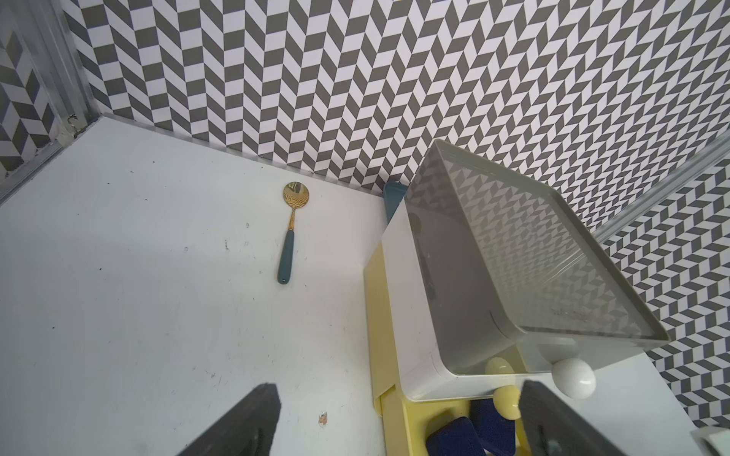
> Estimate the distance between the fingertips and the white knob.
About 18.0 centimetres.
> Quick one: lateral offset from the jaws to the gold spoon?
15.8 centimetres to the left.
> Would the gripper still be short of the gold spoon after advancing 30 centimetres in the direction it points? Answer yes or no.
Yes.
